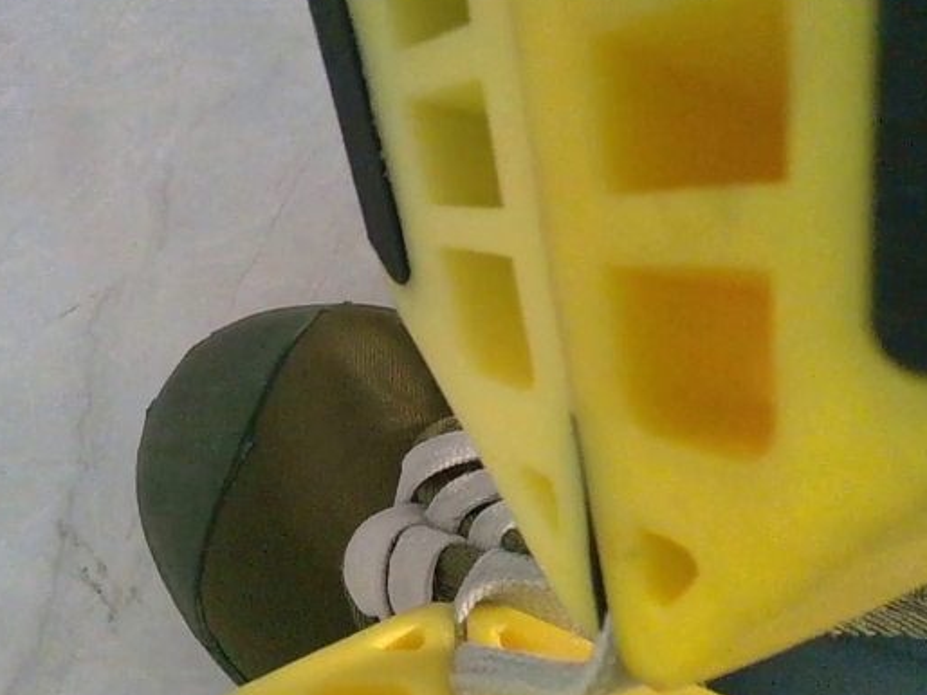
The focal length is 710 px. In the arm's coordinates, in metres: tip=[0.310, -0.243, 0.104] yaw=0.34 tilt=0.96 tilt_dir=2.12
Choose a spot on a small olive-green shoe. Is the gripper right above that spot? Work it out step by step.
Small olive-green shoe: at (285, 421)
Where the gripper would land: (571, 689)
Error right in the picture ≈ -0.056 m
Error up in the picture ≈ 0.057 m
Picture right, in the arm's axes = (cos(yaw), sin(yaw)) = (cos(0.34), sin(0.34)) = (0.943, 0.333)
Picture up, in the arm's axes = (-sin(yaw), cos(yaw)) = (-0.333, 0.943)
Move = error right × picture right + error up × picture up = -0.056 × (0.943, 0.333) + 0.057 × (-0.333, 0.943) = (-0.072, 0.035) m
Target = tip + move = (0.310, -0.243) + (-0.072, 0.035) = (0.238, -0.208) m
Distance to move = √((-0.072)² + 0.035²) = 0.080 m
Lined up (within 0.02 m)? 0.080 ≥ 0.02, so no
